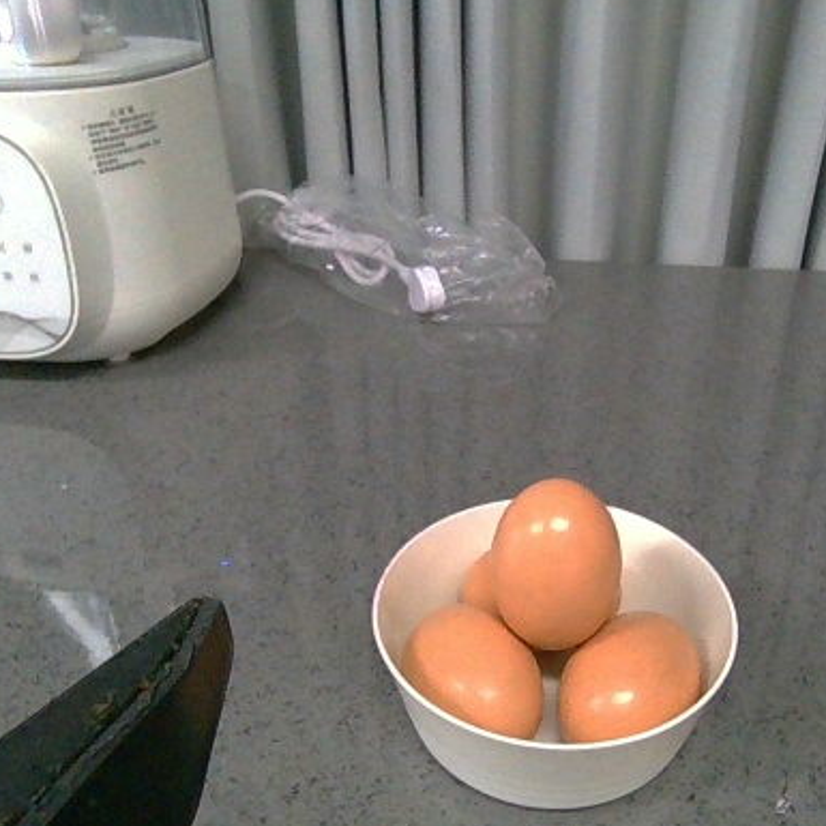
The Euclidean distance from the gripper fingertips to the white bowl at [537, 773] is 16.5 cm.
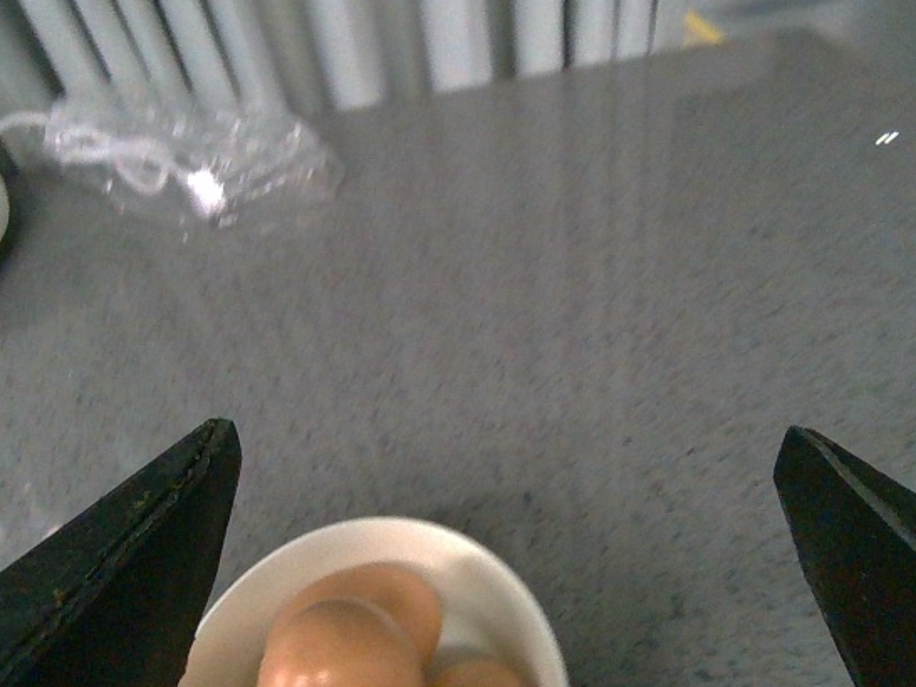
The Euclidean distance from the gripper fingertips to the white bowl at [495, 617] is 14.6 cm.
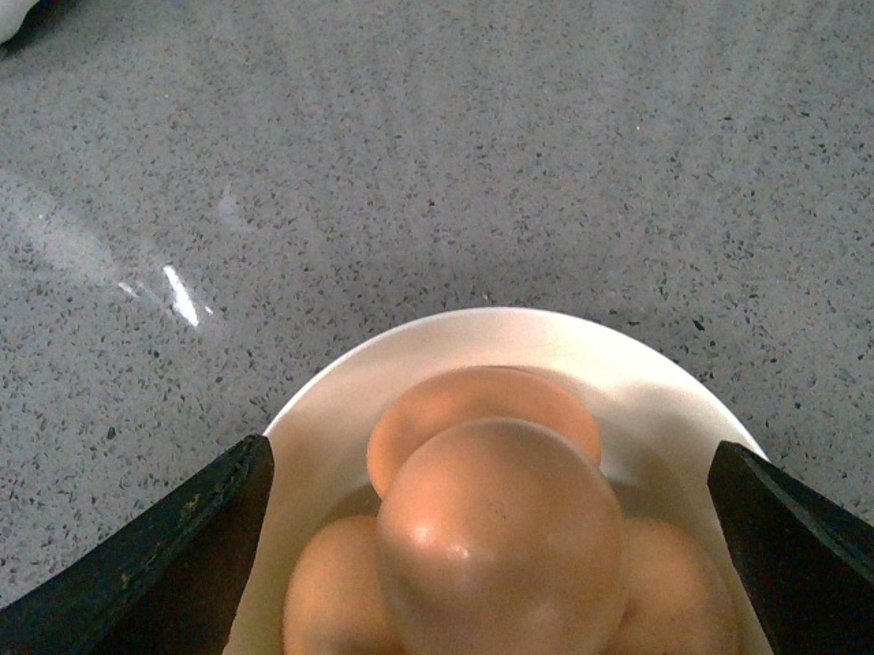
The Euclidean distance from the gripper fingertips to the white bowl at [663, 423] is 5.5 cm.
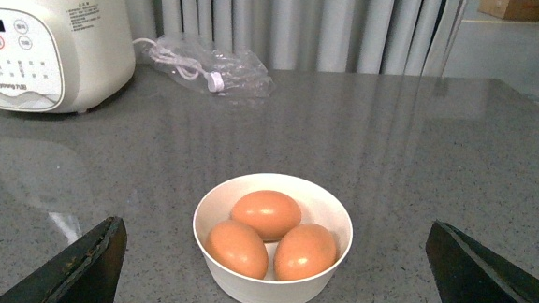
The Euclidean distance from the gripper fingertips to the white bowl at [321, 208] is 22.0 cm.
